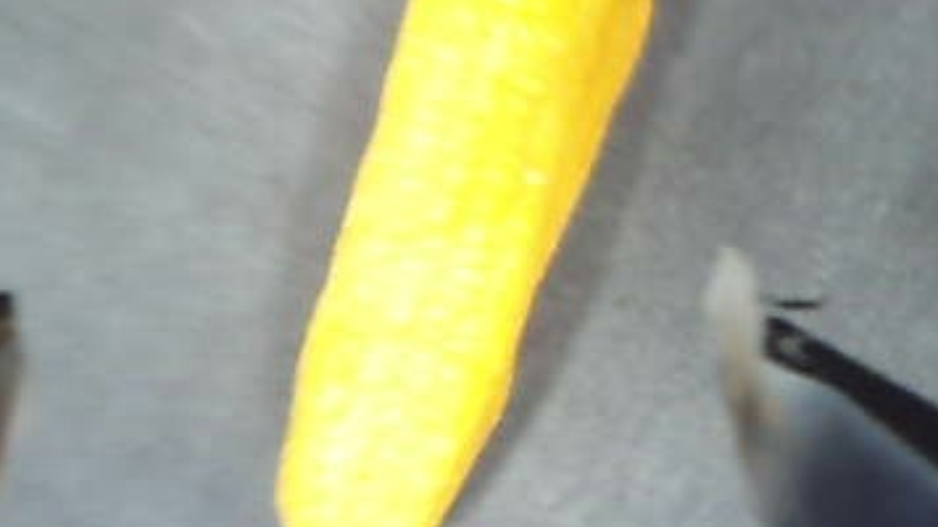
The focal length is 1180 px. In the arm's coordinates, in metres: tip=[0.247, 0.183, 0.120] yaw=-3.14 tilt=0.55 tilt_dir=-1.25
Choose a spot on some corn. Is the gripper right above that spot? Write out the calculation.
Corn: pixel (520, 46)
Going straight down, the gripper lands at: (452, 307)
Error right in the picture ≈ 0.012 m
Error up in the picture ≈ 0.044 m
Picture right, in the arm's axes = (cos(yaw), sin(yaw)) = (cos(-3.14), sin(-3.14)) = (-1.000, -0.002)
Picture up, in the arm's axes = (-sin(yaw), cos(yaw)) = (0.002, -1.000)
Move = error right * picture right + error up * picture up = 0.012 * (-1.000, -0.002) + 0.044 * (0.002, -1.000) = (-0.012, -0.044) m
Target = tip + move = (0.247, 0.183) + (-0.012, -0.044) = (0.235, 0.139) m
Length of the move = sqrt((-0.012)^2 + (-0.044)^2) = 0.046 m
Lined up (within 0.02 m)? 0.046 >= 0.02, so no
